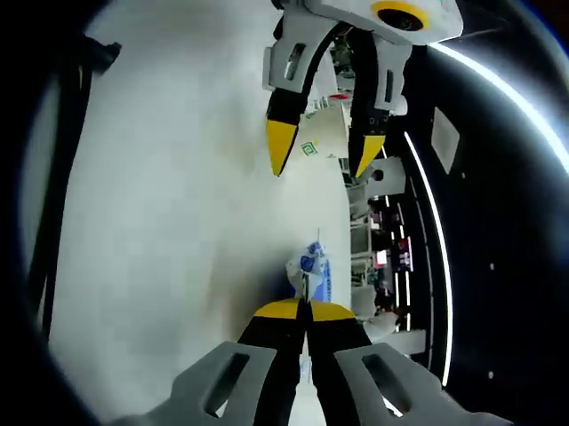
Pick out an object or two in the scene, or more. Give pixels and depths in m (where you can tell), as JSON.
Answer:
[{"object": "cup", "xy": [322, 142], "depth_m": 0.200}, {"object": "packet", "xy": [313, 271]}]

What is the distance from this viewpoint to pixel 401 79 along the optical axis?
106 mm

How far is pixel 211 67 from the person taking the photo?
0.103m

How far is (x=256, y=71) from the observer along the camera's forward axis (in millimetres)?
170

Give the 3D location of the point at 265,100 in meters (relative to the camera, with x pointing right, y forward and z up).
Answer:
(-0.046, 0.191, 0.137)

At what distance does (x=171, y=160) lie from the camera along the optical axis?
0.082 m

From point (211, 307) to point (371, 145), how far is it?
0.174m

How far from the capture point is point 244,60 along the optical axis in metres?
0.146

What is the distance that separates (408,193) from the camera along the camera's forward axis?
468.6cm

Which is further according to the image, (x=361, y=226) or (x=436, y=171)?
(x=436, y=171)

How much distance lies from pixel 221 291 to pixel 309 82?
154mm

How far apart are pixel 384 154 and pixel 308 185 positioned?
5.447m

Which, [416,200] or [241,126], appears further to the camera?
[416,200]

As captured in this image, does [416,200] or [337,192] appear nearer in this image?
[337,192]

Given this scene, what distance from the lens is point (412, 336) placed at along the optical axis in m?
3.934

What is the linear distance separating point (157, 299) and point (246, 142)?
0.142 m

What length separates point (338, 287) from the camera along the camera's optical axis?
1.678ft

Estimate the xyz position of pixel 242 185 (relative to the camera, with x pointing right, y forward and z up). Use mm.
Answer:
(-51, 148, 25)
